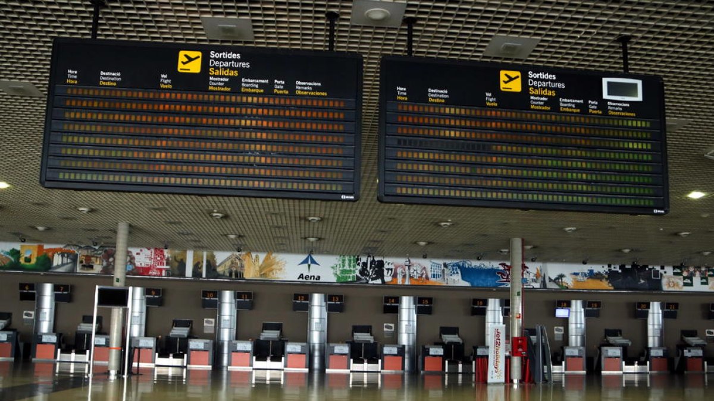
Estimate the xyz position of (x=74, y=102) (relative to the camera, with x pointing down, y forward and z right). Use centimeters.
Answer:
(-71, 515, -206)

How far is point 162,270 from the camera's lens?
22.1 meters

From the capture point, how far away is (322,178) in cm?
525

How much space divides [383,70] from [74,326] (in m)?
20.3

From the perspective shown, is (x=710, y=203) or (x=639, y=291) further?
(x=639, y=291)

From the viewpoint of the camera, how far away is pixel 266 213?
14680 mm

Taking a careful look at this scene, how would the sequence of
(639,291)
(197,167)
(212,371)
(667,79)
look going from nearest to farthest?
(197,167), (667,79), (212,371), (639,291)

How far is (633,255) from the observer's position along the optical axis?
2117 cm

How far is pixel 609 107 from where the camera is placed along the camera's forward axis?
5.48 meters

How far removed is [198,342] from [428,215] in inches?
405

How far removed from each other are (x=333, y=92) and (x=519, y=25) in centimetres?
162

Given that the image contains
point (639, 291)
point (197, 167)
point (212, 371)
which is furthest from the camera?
point (639, 291)

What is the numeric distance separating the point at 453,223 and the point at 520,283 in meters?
2.54

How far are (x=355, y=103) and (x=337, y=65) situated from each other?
0.31 m

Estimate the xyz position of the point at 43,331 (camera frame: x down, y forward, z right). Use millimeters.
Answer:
(4159, 22422, -9909)

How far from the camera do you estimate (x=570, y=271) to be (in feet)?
76.9

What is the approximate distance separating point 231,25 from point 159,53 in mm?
673

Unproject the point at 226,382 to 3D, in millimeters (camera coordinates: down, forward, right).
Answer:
(3849, 14938, -2740)

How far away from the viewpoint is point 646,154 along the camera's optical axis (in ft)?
18.1

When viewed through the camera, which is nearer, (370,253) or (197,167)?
(197,167)

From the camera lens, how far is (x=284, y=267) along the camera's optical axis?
2258 cm

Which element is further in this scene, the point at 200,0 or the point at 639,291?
the point at 639,291

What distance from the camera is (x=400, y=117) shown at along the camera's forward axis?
5.27 meters
